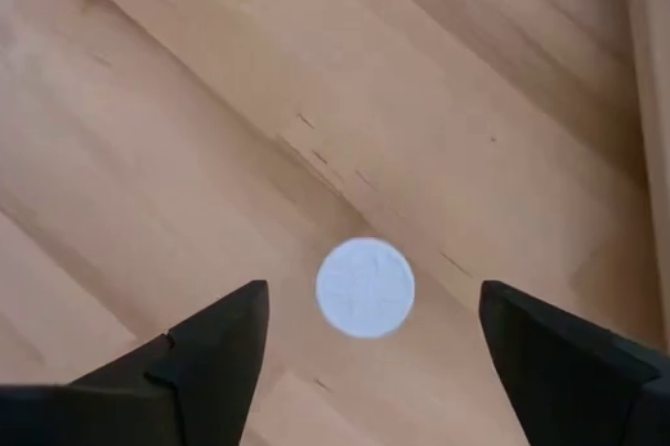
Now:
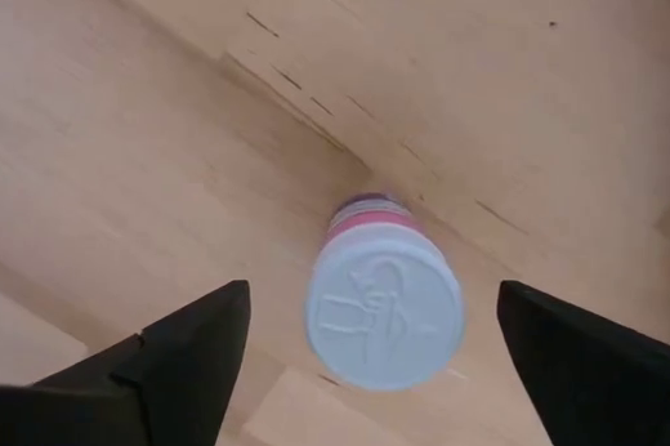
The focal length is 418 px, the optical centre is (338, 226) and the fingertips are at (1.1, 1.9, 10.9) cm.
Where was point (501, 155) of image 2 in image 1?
[458, 221]
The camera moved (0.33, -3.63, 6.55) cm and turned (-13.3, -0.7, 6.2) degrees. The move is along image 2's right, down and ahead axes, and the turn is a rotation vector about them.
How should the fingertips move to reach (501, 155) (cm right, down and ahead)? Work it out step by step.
Same point in image 1: (458, 221)
Lens distortion: small
Corrected for the turn = (458, 221) rotated by (13.3, 0.7, -6.2) degrees = (461, 108)
Shift in y = 108 − 155 = -47 px
Pixels from centre = 108 − 226 = -118 px
Depth = (focal length × move down − pixels from centre × move ahead) ÷ shift = (418 × (-3.63) − (-118) × 6.55) ÷ (-47) = (-1517.34 − (-772.9)) ÷ (-47) = -744.44 ÷ (-47) = 15.8 cm
Right of the camera = (x − centre x) × depth ÷ focal length = (501 − 338) × 15.8 ÷ 418 = 6.2 cm
Down from the camera = (y − centre y) × depth ÷ focal length = (155 − 226) × 15.8 ÷ 418 = -2.7 cm
From the fingertips = (right, down, depth) − fingertips = (6.2, -2.7, 15.8) − (1.1, 1.9, 10.9) = (5.1, -4.6, 4.9) cm
Between the fingers? no
